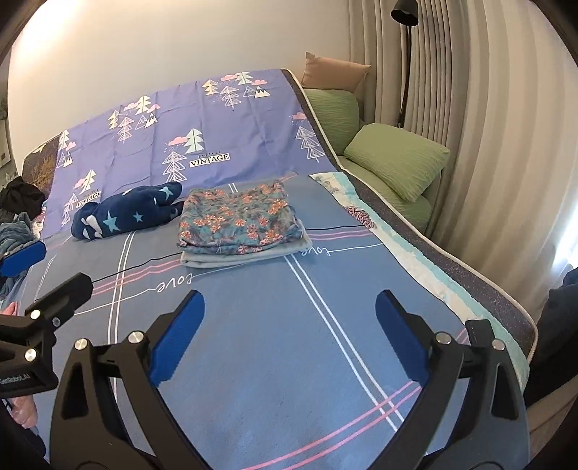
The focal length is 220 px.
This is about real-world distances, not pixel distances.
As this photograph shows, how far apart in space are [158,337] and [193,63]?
55.80 inches

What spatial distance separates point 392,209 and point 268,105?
0.775 m

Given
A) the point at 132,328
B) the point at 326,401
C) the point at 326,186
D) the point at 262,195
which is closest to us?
the point at 326,401

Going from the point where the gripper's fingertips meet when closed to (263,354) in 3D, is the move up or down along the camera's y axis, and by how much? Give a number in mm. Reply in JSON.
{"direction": "down", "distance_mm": 104}

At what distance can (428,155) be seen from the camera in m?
0.716

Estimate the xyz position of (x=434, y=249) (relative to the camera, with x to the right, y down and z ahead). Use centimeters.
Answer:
(39.3, 5.5, 51.0)

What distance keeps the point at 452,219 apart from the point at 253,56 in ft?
4.667

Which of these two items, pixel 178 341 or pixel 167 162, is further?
pixel 167 162

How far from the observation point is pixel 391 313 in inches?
3.44

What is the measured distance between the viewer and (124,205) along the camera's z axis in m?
0.416

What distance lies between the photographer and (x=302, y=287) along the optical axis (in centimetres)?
31.2

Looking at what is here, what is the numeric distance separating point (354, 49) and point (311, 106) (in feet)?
2.194

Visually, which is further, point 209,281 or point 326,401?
point 209,281

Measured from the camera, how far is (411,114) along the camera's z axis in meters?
0.914

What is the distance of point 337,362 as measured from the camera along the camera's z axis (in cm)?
21.6

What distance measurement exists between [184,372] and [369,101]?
152.0 cm

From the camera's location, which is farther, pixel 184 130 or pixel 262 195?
pixel 184 130

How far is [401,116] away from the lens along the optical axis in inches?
39.40

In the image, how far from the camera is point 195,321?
95mm

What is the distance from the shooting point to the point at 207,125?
2.952 feet

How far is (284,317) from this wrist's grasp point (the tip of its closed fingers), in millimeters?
154

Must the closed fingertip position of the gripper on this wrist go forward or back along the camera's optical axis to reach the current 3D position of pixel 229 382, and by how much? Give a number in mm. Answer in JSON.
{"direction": "forward", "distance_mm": 60}

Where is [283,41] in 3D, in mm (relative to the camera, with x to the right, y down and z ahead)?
(-37, -1169, 1018)

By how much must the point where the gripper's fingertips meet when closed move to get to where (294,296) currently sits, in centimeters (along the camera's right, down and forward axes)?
(0.6, 5.6, 16.7)

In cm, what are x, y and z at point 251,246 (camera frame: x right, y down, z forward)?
(-5.9, 2.7, 34.6)

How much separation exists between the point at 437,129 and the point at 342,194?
64.1cm

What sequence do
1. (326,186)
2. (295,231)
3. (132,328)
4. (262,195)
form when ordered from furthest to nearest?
(326,186) → (262,195) → (295,231) → (132,328)
